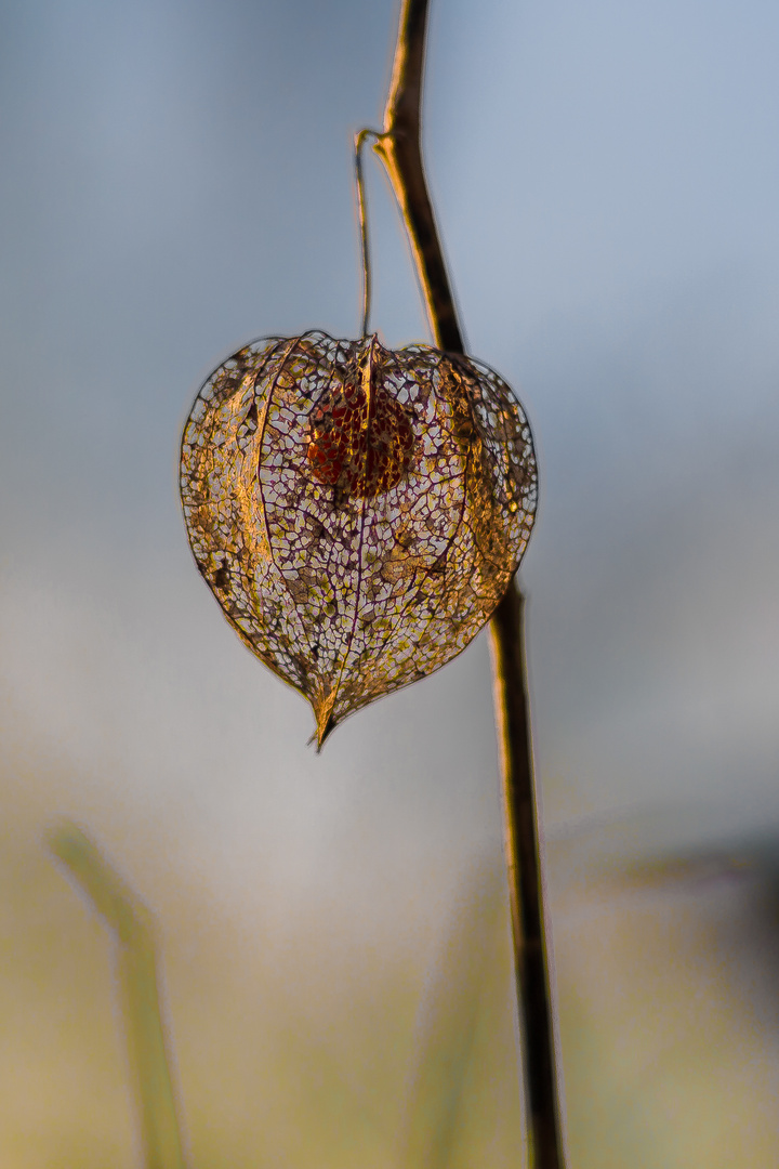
How wide does the hand have to open to take the dried physalis husk near 356,508 in cm? Leave out the unit.
4.2
Please tell me the depth of the dried physalis husk near 356,508 as seen from the camera. Measure in cm. Leave out the unit.
10.7
